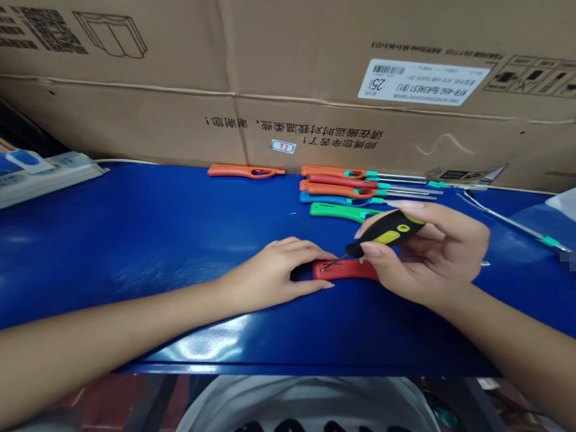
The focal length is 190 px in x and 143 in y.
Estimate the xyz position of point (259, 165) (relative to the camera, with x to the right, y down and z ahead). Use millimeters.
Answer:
(-58, -138, 400)

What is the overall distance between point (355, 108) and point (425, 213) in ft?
0.858

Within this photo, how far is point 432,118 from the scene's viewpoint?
27.3 cm

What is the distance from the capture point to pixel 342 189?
0.338 metres

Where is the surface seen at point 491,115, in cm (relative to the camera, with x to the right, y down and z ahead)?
(28.9, -18.8, 26.2)

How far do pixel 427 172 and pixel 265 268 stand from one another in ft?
1.359

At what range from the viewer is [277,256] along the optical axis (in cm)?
20.9

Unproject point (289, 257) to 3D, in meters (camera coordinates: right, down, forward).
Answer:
(0.002, 0.059, 0.207)

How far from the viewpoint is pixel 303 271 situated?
0.261 m

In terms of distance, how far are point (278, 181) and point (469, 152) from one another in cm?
35.4

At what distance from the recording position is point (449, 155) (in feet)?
1.116

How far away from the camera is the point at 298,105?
0.272 m

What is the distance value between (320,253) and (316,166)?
9.46 inches

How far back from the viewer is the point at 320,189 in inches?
12.96

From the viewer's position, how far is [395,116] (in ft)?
0.906

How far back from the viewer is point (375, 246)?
0.129 meters
